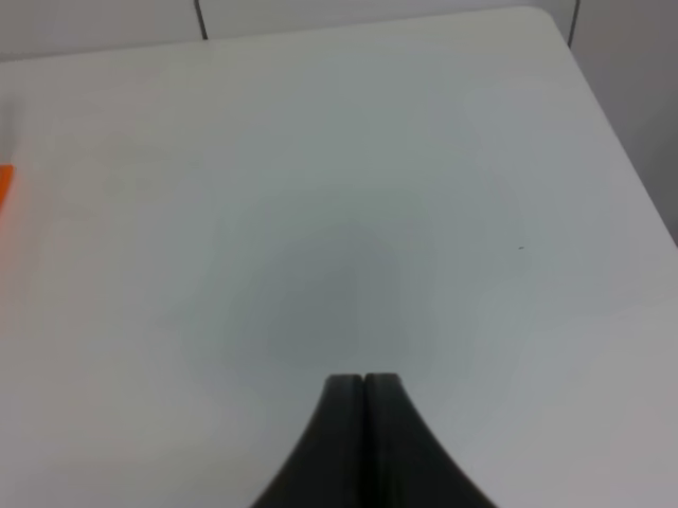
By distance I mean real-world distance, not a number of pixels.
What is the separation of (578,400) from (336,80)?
1.244 ft

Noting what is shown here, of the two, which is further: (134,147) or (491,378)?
(134,147)

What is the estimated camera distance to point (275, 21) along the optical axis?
0.68 meters

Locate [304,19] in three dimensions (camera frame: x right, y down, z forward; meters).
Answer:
(-0.034, -0.252, 0.678)

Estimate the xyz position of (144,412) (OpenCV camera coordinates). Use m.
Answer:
(-0.119, 0.096, 0.400)

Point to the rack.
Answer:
(3, 185)

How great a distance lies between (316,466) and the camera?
0.09m

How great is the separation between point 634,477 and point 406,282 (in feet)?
0.60

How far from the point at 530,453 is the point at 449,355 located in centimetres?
7.6

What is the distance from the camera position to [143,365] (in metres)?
0.42

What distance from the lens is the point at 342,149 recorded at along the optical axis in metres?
0.55

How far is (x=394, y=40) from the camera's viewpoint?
0.66m

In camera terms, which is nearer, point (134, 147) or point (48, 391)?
point (48, 391)

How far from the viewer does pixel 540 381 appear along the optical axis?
0.39 m

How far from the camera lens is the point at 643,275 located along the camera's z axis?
1.453 ft

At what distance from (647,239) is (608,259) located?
3.7cm

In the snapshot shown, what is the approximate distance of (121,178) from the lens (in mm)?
548
